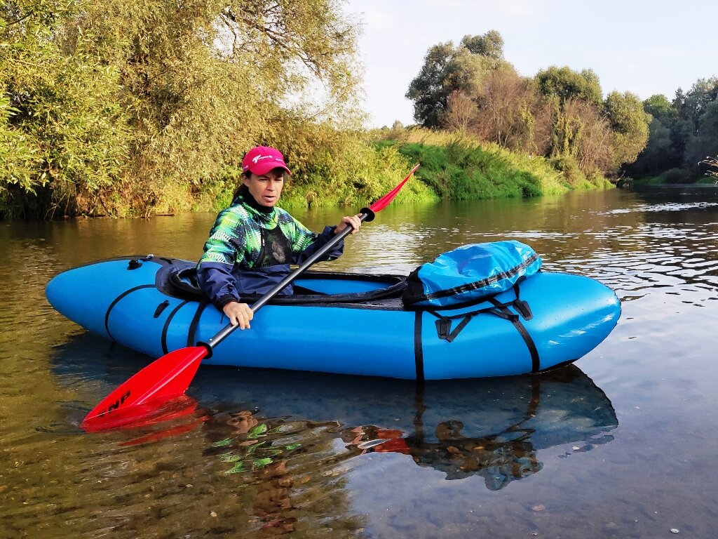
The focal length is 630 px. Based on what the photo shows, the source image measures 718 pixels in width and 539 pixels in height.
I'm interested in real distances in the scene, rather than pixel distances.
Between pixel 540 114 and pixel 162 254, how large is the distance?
2831 centimetres

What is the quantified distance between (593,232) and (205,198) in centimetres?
902

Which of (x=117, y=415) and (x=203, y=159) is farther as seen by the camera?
(x=203, y=159)

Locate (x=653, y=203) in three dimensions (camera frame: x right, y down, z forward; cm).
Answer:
(858, -191, 1827)

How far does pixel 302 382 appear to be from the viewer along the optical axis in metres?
3.37

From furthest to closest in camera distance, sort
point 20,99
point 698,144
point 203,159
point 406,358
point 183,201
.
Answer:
point 698,144
point 183,201
point 203,159
point 20,99
point 406,358

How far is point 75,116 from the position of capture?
25.3 feet

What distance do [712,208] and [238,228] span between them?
1464 centimetres

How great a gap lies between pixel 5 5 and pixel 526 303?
6.98m

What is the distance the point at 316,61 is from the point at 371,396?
1277 cm

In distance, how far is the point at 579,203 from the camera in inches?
724

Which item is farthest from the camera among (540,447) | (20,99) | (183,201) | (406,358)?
(183,201)

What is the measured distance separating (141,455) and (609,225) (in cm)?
1060

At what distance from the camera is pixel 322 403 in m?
3.06

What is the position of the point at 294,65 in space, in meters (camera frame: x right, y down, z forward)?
(-1.50, -4.71, 14.53)

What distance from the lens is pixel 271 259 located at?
387 centimetres

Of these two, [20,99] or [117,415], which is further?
[20,99]

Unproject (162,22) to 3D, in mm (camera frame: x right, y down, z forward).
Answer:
(-3391, -4249, 10828)

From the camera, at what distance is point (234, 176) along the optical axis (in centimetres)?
1539

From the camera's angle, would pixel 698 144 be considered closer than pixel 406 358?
No

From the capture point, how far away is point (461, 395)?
10.2 ft

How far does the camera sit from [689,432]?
2580 mm

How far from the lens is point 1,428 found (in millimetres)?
2705
